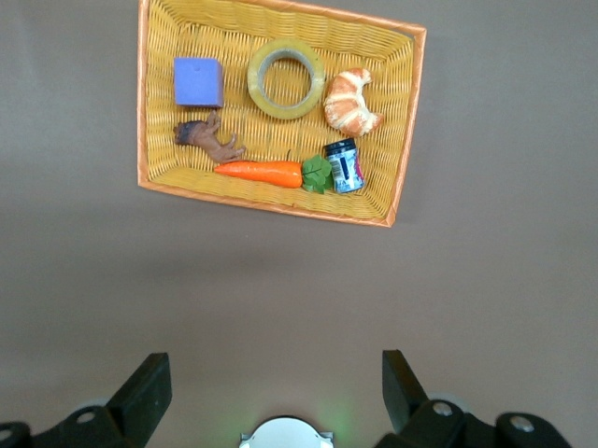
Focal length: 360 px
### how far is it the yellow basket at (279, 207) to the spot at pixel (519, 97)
41.5 centimeters.

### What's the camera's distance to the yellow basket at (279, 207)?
54.3 centimeters.

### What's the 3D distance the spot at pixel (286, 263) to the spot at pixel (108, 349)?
37.0 centimeters.

